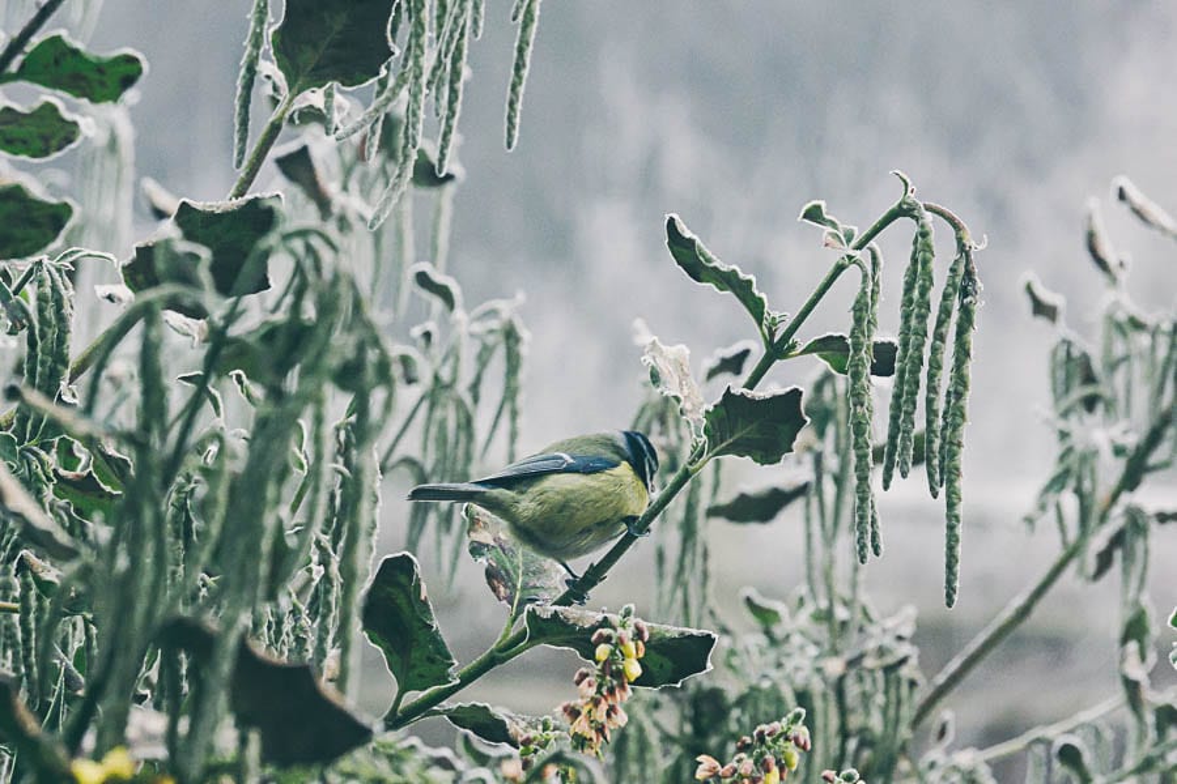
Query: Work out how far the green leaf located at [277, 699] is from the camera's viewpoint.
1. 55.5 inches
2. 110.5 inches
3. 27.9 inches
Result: 3
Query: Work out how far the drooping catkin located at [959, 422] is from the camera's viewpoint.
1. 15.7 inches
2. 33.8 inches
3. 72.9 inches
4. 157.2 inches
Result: 2
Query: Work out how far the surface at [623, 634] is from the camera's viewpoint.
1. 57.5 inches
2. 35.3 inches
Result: 2
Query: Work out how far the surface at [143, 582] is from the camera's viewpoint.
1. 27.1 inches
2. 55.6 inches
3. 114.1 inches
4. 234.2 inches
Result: 1
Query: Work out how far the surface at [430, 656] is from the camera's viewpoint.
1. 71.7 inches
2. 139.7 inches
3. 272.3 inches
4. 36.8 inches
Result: 4
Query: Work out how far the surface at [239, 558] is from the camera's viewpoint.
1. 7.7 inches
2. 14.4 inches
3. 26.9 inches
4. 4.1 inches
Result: 3
